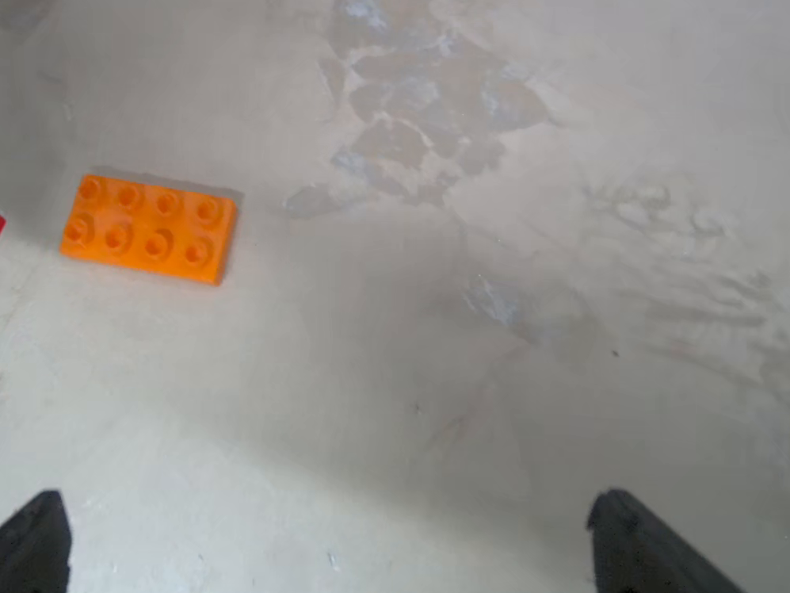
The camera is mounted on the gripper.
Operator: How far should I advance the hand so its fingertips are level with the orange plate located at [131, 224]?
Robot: Roughly 0.125m ahead of the tips.
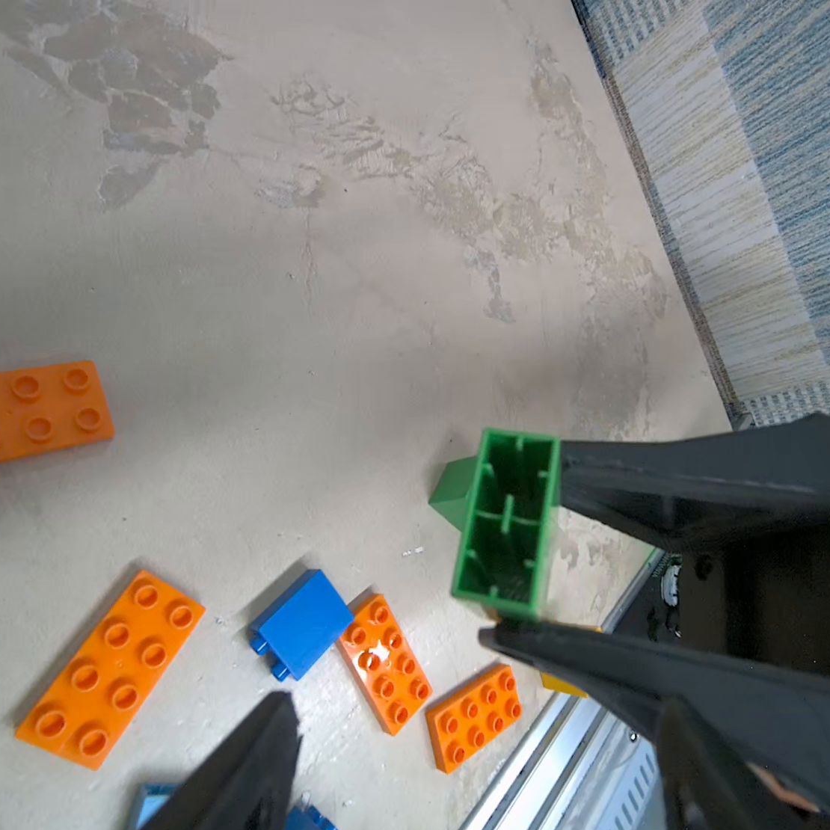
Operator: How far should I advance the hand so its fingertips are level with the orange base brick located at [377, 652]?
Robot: Roughly 0.128m ahead of the tips.
